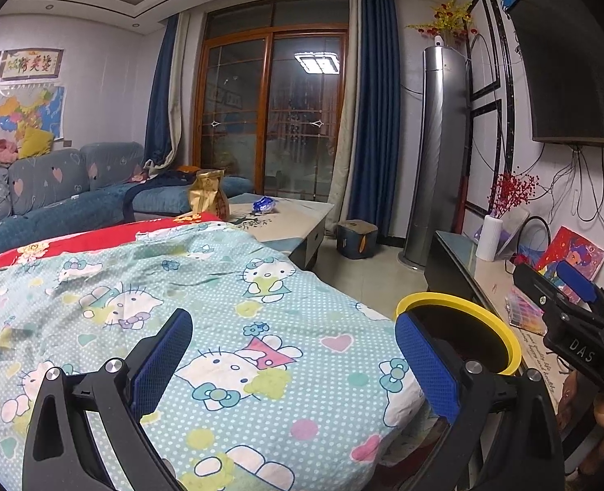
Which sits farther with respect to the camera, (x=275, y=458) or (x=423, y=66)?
(x=423, y=66)

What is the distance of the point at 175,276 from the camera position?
346 millimetres

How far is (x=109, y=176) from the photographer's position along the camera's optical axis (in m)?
2.089

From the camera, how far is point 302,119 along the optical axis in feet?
7.599

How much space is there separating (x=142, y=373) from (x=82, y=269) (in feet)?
1.399

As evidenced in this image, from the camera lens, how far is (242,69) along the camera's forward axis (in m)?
2.166

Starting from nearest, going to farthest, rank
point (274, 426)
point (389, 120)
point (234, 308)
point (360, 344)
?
point (274, 426) < point (360, 344) < point (234, 308) < point (389, 120)

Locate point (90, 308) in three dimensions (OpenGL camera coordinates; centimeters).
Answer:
(-28.8, -8.7, -24.4)

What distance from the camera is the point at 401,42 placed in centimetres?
158.7

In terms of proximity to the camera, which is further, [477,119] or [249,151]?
[249,151]

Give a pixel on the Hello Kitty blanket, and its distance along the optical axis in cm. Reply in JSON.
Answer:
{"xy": [198, 310], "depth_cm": 29.6}

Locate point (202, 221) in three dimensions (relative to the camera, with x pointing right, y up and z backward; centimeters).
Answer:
(-26.8, 6.4, -64.3)

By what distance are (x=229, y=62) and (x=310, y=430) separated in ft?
10.012

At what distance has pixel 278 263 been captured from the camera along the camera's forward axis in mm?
427

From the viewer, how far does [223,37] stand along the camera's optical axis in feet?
6.649

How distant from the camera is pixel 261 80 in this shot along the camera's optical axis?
7.065 feet

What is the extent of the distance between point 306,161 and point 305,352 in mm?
2405

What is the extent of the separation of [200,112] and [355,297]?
2.542m
